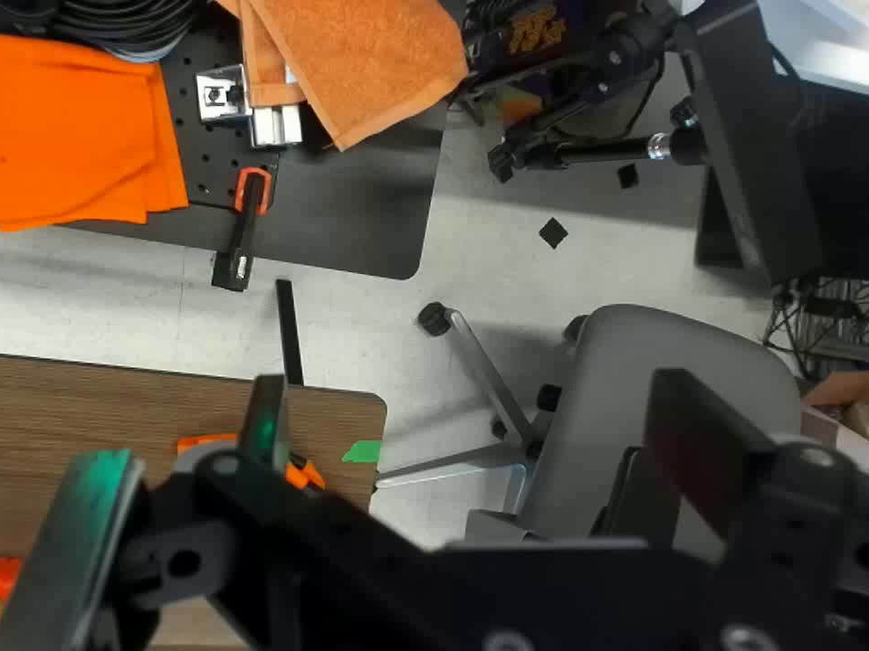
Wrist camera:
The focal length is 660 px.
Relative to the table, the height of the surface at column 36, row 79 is 0.7 in.
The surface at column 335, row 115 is 2.3 in above the table.
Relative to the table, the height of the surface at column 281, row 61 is 1.5 in.
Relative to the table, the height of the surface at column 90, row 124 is 0.7 in.
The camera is 24.6 in above the table.
